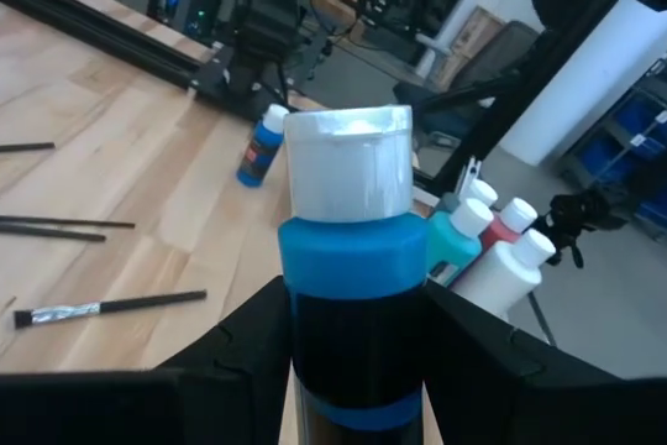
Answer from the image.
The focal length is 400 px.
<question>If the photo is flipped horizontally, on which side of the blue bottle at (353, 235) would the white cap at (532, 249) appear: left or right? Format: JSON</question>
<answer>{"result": "left"}</answer>
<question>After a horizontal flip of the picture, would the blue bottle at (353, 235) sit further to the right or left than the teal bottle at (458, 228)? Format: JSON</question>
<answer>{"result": "right"}</answer>
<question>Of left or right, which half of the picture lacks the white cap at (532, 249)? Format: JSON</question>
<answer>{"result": "left"}</answer>
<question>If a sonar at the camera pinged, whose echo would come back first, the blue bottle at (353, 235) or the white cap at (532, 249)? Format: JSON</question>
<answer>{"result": "the blue bottle"}</answer>
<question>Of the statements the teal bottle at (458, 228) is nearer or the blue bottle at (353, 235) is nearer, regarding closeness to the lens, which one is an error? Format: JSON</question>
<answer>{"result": "the teal bottle is nearer"}</answer>
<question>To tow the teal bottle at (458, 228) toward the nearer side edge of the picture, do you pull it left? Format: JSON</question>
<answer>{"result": "no"}</answer>
